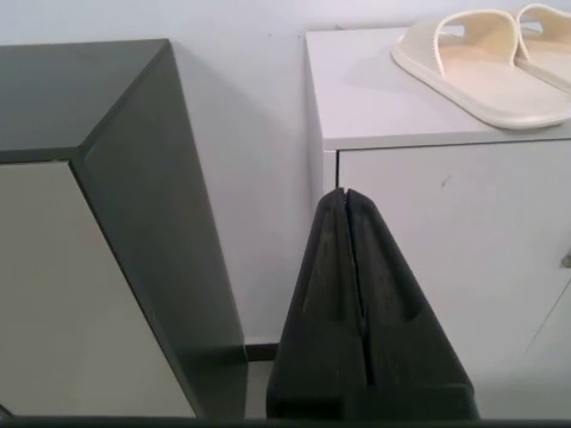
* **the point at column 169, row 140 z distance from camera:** 45.5 cm
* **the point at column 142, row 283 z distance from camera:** 36.8 cm
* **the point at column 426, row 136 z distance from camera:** 26.4 cm
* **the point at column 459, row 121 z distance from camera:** 27.2 cm
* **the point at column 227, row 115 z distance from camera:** 54.5 cm
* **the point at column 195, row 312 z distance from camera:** 53.0 cm
